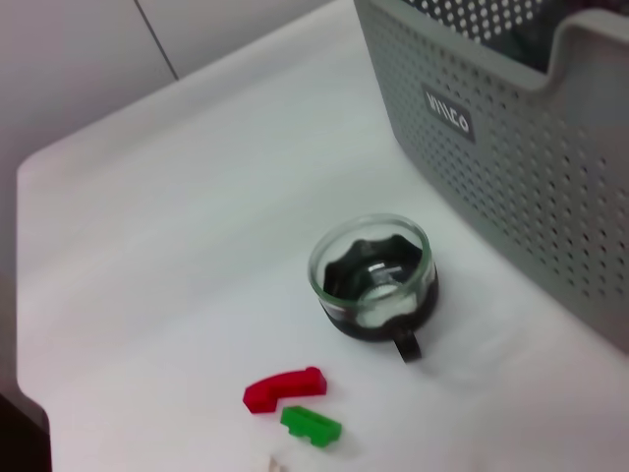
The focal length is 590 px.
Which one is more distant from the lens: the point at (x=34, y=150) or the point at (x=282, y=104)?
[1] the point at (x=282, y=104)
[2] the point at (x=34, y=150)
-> [2] the point at (x=34, y=150)
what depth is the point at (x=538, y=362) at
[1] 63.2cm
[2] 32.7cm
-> [2] 32.7cm
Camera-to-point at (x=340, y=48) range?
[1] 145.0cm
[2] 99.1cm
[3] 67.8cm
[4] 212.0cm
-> [3] 67.8cm
